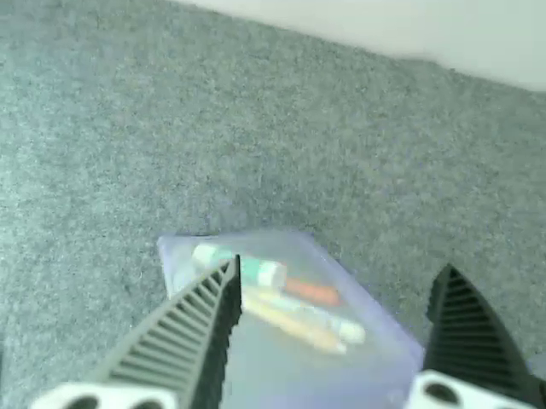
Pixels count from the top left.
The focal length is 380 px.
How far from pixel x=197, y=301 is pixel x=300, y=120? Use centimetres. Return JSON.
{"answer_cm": 35.8}
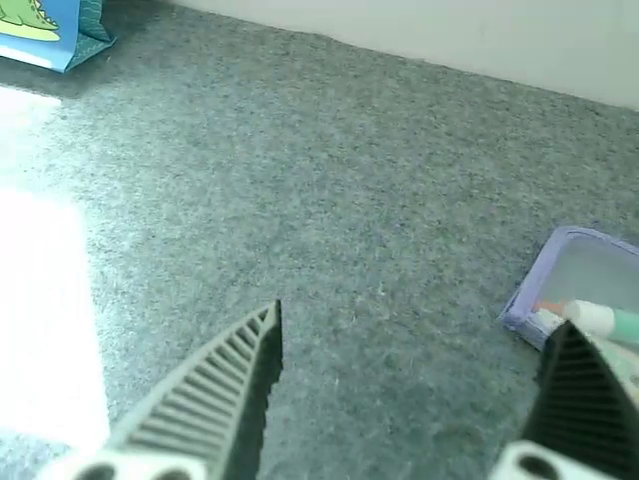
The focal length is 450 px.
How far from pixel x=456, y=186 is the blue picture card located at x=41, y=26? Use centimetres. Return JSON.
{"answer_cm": 36.4}
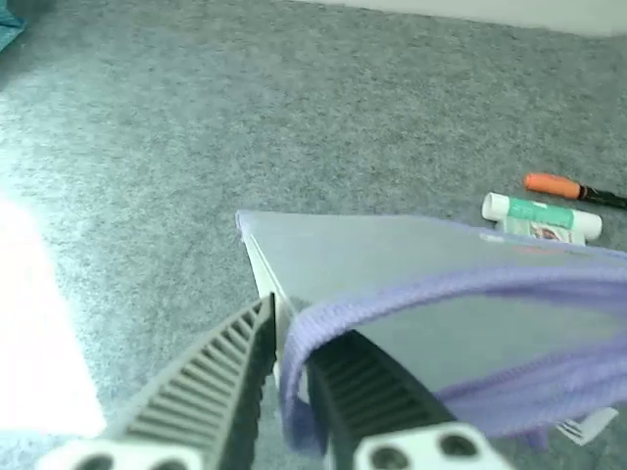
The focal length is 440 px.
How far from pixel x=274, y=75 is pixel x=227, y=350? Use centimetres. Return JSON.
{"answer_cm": 34.6}
